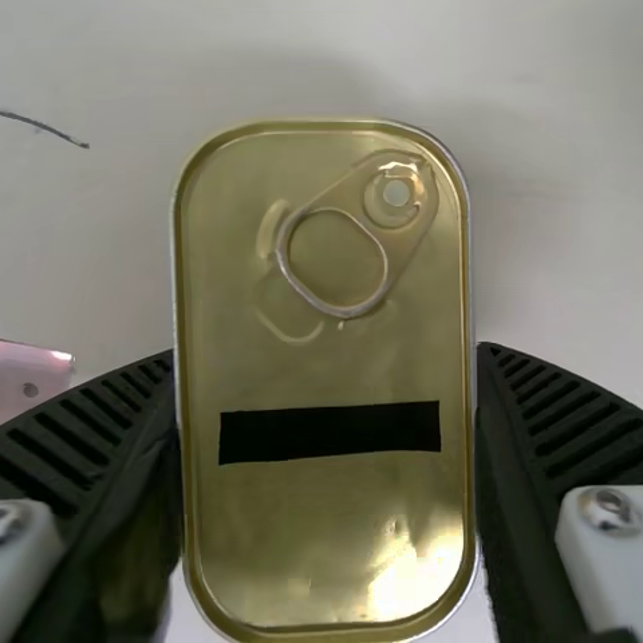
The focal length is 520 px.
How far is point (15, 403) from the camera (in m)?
0.134
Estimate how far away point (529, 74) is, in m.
0.153
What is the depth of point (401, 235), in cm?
10.1
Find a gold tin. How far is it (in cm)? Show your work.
Position in the image: (327, 515)
Edges: (177, 386), (475, 376)
Size in the image = sqrt((475 - 177)^2 + (386 - 376)^2) = 298 px
Actual size ≈ 5.7 cm
Distance from the camera = focal length * actual size / size in the image = 520 * 5.7 / 298 = 9.9 cm
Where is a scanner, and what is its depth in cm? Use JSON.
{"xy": [7, 379], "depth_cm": 13.4}
